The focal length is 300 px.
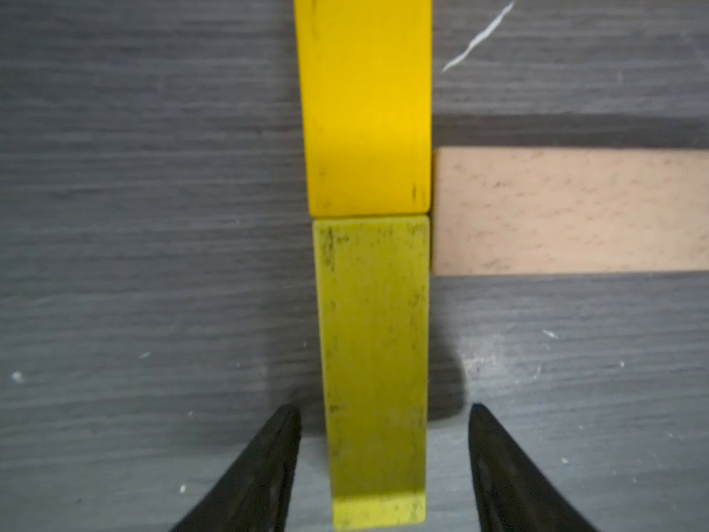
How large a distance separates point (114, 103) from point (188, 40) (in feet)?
0.076

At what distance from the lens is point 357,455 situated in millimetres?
77

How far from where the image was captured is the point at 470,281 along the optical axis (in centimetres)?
8.6

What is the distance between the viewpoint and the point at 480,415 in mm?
85

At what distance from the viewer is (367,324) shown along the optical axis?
69 mm

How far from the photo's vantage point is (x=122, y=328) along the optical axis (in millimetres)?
88

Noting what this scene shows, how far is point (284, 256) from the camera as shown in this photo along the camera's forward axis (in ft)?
0.275

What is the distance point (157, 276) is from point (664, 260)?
13.5 centimetres

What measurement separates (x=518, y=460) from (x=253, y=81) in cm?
10.6

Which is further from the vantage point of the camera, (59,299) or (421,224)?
(59,299)

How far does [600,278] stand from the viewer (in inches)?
3.40

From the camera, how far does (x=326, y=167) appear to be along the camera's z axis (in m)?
0.062

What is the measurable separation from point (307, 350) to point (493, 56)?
0.297 ft

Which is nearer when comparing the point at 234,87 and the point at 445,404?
the point at 234,87

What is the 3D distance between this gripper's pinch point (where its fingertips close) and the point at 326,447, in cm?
1.8

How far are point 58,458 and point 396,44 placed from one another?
141 mm

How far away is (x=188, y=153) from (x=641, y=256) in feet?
0.389

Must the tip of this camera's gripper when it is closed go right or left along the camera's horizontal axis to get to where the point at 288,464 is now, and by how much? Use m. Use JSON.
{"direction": "left", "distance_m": 0.026}

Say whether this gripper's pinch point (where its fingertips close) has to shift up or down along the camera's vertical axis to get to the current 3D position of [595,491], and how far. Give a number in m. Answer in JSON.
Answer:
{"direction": "down", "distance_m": 0.031}

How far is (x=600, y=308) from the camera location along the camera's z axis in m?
0.089

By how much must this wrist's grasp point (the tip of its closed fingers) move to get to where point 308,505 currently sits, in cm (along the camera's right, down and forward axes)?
(-2.2, 2.8, 0.7)

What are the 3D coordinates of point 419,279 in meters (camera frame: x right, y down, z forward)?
(0.015, 0.003, 0.068)

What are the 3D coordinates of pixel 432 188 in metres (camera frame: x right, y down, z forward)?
(0.018, -0.017, 0.067)

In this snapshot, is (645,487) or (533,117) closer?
(533,117)

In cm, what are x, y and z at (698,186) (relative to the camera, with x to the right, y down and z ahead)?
(8.7, -1.9, 6.8)
